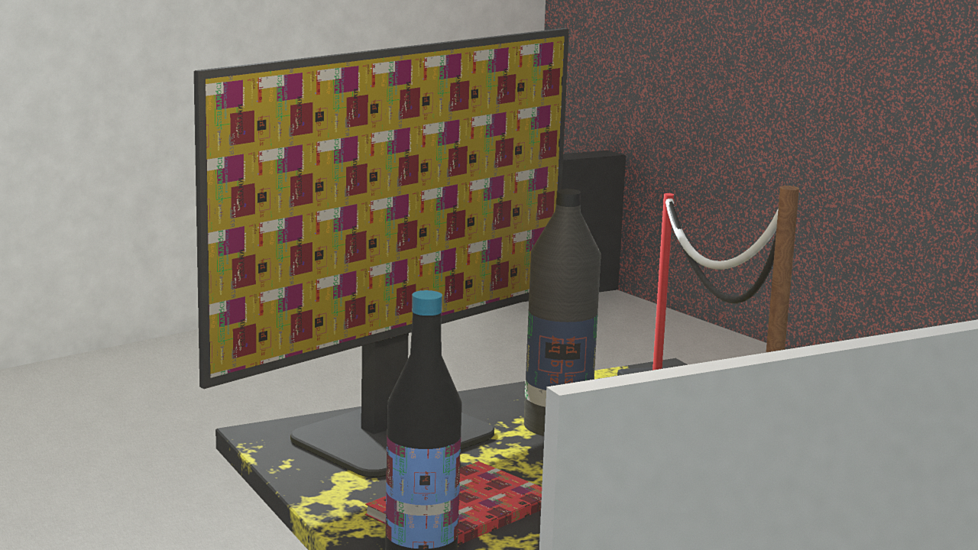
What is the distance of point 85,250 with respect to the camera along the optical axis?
4.473 meters

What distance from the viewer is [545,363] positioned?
2.076 m

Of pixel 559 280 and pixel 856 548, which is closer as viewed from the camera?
pixel 856 548

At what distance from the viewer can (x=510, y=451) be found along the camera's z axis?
6.736ft

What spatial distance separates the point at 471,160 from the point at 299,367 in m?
2.504

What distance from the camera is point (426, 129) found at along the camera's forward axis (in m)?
1.996

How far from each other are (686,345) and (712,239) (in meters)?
0.356

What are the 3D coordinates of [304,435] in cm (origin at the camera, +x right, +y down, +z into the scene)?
(-22.9, 19.9, 205.5)

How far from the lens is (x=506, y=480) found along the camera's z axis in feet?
6.346

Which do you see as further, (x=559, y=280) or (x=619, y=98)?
(x=619, y=98)

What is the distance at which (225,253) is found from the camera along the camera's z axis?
1822 mm

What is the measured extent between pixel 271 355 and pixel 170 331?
113.54 inches

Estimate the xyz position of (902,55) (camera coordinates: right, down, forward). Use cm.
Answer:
(107.3, -57.0, 428.8)

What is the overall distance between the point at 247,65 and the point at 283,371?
2.724 m

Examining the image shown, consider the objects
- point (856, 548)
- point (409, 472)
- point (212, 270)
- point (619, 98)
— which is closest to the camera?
point (856, 548)

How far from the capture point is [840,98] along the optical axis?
4.467m

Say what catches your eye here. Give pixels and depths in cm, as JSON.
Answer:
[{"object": "monitor", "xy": [370, 208], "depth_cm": 196.0}]

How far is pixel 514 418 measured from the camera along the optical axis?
2.157 meters
